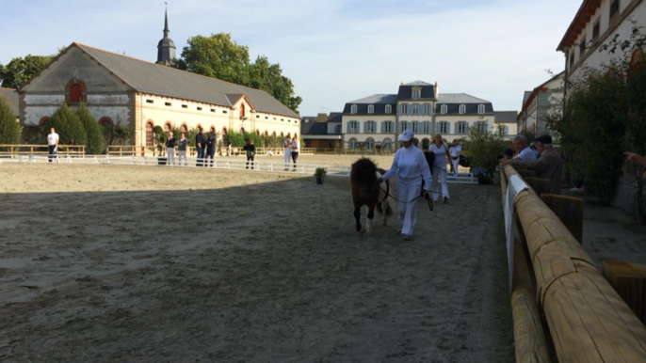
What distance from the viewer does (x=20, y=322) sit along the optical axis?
4387 mm

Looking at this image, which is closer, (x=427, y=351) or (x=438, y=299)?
(x=427, y=351)

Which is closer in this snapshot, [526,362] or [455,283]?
[526,362]

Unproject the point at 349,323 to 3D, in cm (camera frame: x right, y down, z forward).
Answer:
(24, 130, 466)

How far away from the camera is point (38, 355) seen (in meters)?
3.73

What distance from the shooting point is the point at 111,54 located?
46.8 meters

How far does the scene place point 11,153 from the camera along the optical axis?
31.5 metres

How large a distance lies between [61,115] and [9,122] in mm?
3353

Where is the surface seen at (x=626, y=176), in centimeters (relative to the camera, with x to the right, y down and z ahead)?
(685, -12, 1156)

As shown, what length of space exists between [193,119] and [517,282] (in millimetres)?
48917

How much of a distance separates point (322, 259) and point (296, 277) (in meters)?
1.07

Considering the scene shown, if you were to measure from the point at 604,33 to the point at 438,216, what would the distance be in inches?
378

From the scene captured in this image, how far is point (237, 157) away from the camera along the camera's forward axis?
4906 cm

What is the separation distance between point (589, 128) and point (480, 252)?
17.0ft

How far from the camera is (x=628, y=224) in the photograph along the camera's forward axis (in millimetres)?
9867

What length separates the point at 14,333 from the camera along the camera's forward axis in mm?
4129

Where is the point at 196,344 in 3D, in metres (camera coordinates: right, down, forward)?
(-1.01, 1.30, 4.07)

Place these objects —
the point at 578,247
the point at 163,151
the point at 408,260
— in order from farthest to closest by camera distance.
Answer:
the point at 163,151, the point at 408,260, the point at 578,247

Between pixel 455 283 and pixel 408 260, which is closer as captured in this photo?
pixel 455 283

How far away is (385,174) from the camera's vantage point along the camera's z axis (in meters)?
8.88

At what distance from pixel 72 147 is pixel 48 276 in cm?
3358

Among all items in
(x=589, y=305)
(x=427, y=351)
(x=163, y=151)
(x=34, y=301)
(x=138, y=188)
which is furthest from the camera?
(x=163, y=151)

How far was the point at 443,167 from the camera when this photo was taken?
44.5 ft
